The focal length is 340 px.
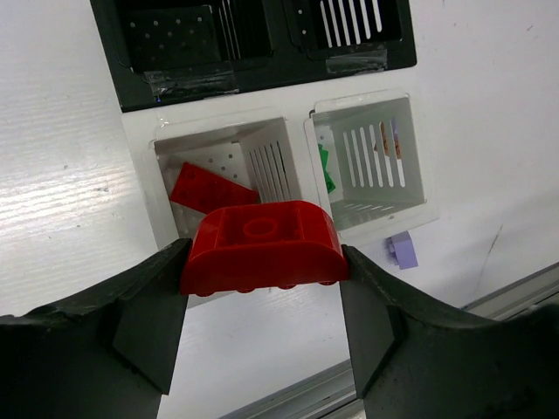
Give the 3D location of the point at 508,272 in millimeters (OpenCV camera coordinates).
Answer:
(315, 83, 467)

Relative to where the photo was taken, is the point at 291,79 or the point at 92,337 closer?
the point at 92,337

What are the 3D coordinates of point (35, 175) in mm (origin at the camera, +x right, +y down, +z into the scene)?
(-189, -28, 262)

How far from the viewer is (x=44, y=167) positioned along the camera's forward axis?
0.866 feet

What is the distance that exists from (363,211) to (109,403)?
21.1cm

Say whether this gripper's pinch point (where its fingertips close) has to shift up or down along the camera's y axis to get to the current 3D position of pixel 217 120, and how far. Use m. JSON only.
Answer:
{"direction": "up", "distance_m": 0.065}

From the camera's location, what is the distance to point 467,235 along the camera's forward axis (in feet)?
1.42

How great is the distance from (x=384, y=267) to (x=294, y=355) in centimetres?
13.9

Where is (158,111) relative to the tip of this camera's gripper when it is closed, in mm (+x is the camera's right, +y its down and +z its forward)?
(-55, -68, 23)

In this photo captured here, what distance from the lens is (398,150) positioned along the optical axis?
0.25m

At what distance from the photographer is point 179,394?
316 millimetres

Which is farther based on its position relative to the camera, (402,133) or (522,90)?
(522,90)

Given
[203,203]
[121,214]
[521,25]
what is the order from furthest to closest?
[521,25] → [121,214] → [203,203]

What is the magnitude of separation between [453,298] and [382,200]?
239 millimetres

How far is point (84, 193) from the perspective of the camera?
27.5cm

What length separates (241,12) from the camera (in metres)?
0.22

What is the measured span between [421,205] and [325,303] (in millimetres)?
172

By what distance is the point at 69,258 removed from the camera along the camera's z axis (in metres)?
0.28

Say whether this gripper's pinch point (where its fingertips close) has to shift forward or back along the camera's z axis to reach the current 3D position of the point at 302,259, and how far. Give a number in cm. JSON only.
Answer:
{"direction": "back", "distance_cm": 2.7}

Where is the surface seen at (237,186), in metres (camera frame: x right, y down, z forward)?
(-0.034, -0.021, 0.274)

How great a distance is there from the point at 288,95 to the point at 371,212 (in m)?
0.10

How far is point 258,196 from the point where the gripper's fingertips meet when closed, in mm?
140

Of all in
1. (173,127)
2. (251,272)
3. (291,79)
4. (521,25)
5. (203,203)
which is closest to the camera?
(251,272)

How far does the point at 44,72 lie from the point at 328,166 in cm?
24.4

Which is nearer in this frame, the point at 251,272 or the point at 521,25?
the point at 251,272

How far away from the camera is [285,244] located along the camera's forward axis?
12.0cm

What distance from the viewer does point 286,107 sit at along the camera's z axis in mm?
196
